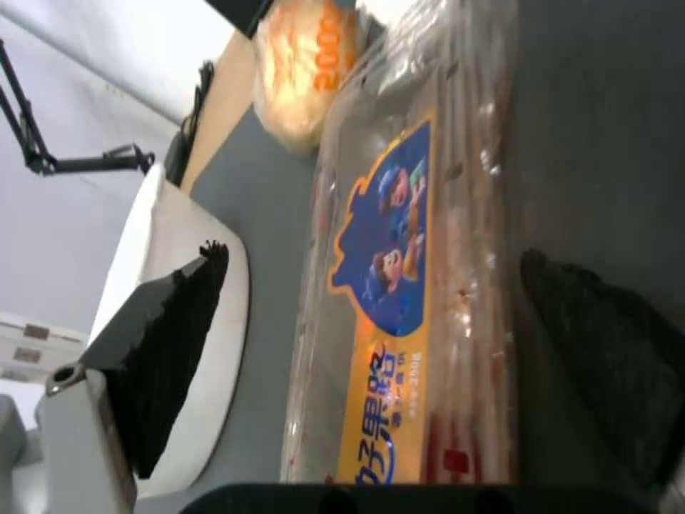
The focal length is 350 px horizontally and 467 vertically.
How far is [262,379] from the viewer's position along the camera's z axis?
26.4 centimetres

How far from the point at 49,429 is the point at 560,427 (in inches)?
5.28

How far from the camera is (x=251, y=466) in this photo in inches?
9.79

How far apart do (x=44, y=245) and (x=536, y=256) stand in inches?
45.49

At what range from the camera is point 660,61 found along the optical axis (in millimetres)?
121

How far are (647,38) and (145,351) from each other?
179 mm

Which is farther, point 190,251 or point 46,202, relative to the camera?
point 46,202

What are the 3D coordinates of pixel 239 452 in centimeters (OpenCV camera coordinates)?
(-8.1, 11.3, 26.4)

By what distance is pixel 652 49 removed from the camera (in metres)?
0.124

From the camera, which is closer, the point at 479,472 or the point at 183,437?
the point at 479,472

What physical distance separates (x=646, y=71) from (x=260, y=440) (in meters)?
0.256

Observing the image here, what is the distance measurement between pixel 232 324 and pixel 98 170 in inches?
25.76

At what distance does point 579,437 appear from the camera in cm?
10.7

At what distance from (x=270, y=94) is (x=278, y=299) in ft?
0.375

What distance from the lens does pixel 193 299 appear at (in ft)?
0.327

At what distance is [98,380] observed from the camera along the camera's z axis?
0.230 ft

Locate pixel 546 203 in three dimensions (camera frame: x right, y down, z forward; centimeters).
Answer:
(8.1, -1.6, 13.8)

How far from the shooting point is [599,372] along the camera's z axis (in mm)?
88

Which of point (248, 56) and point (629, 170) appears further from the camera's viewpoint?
point (248, 56)

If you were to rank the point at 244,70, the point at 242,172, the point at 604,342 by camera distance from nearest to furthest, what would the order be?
1. the point at 604,342
2. the point at 242,172
3. the point at 244,70

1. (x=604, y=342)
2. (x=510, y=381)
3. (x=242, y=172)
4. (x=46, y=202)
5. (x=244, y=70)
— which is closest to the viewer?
(x=604, y=342)

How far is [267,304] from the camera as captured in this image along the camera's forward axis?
0.931 feet

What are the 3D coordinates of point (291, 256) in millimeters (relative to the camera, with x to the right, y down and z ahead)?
(-42, 1, 274)
